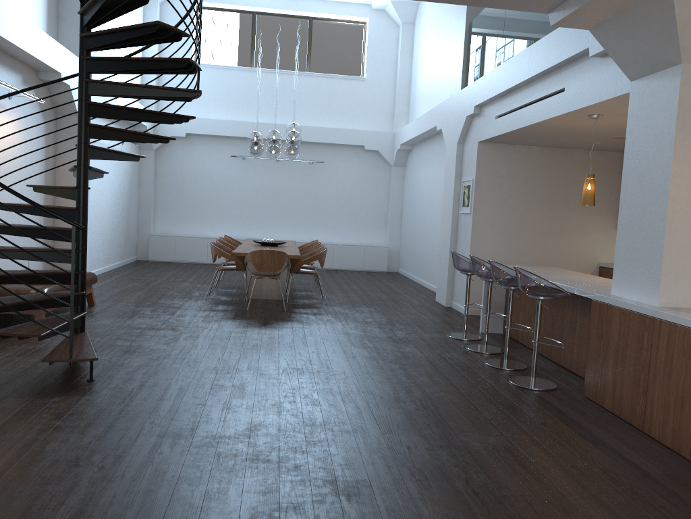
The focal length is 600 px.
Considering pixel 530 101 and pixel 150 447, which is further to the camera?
pixel 530 101

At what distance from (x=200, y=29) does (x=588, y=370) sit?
449 cm

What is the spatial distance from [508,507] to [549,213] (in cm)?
651

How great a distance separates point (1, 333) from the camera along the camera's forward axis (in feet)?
14.5

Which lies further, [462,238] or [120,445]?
[462,238]

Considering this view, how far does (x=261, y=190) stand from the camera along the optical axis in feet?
47.2

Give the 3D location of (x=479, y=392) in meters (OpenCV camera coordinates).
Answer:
(1.09, 1.08, 4.86)

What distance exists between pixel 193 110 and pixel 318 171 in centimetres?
324

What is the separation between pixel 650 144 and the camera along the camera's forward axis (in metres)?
4.40

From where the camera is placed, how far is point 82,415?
3.85 m

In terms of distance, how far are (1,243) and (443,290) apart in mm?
6218

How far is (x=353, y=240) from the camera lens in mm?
14741

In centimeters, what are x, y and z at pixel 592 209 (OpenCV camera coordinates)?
(365, -74, 885)

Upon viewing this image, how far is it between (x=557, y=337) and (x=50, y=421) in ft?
15.1

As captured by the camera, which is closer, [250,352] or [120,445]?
[120,445]

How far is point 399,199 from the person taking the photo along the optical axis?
14.5 m

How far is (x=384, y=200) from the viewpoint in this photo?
580 inches

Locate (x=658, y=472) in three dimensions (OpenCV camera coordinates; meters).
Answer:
(1.82, 1.24, 3.47)

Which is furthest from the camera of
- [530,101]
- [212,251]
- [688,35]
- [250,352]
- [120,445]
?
[212,251]

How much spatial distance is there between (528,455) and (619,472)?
19.8 inches

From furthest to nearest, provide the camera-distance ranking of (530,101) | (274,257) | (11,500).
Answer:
(274,257) → (530,101) → (11,500)

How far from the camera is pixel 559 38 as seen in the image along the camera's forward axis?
594cm

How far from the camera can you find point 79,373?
4.77 meters
